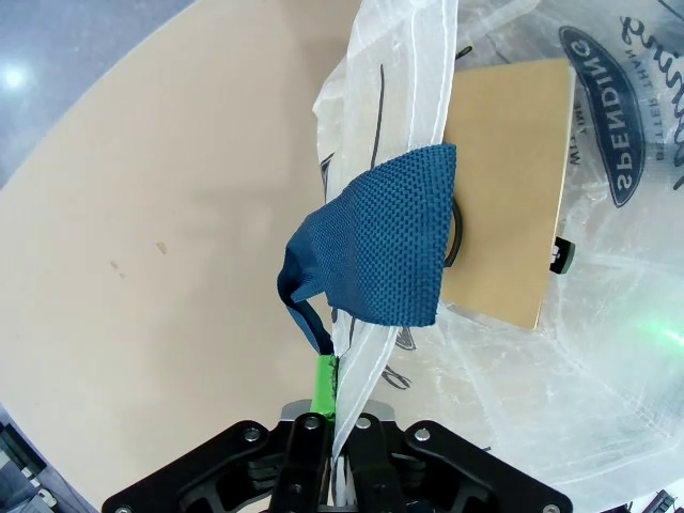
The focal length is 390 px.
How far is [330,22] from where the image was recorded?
1.069 ft

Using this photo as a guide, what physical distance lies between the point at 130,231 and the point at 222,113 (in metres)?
0.146

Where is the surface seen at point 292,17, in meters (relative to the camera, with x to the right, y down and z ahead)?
(-0.048, -0.237, 0.322)

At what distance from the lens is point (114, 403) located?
1.224ft

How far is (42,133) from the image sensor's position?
31.6 centimetres

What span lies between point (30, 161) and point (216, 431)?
14.53 inches

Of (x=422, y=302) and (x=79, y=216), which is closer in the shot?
(x=422, y=302)

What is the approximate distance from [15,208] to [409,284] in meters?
0.458

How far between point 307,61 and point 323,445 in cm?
33.7

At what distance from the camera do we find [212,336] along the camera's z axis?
36.9cm

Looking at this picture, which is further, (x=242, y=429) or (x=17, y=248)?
(x=17, y=248)

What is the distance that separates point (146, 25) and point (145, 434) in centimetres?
45.2

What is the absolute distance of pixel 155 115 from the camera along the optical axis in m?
0.328

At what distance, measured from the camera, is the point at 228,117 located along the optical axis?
13.21 inches

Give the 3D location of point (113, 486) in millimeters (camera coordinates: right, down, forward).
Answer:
(-306, 303, 395)

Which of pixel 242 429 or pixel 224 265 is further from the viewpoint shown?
pixel 224 265

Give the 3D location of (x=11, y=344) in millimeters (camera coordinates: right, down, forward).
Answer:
(-413, 104, 349)

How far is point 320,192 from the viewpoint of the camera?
352mm

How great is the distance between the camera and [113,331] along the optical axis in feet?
1.180

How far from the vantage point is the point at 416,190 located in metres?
0.083

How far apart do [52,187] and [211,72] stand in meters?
0.210
